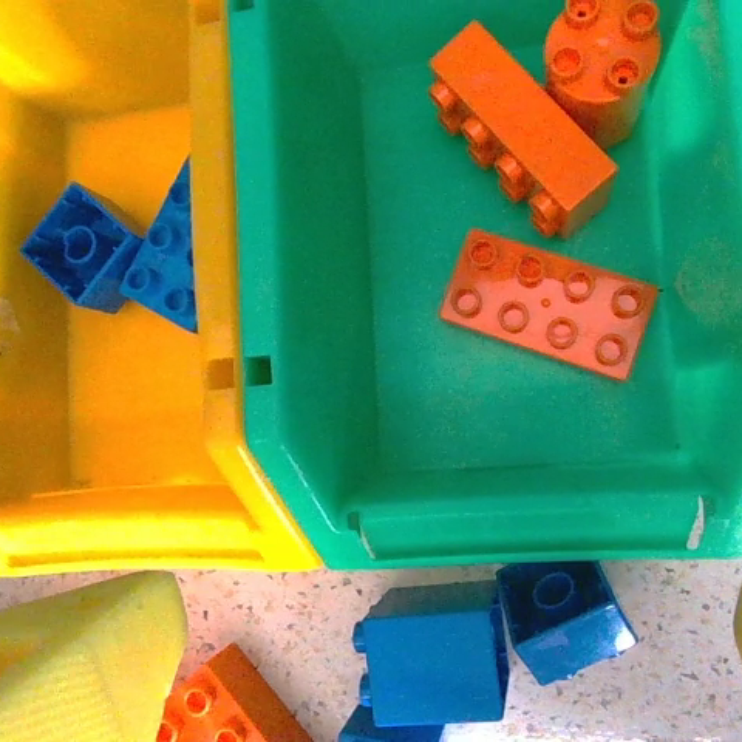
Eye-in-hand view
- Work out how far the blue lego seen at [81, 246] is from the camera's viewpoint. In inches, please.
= 8.3
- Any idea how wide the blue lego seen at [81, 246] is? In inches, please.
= 1.3
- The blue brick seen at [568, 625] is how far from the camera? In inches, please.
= 6.5
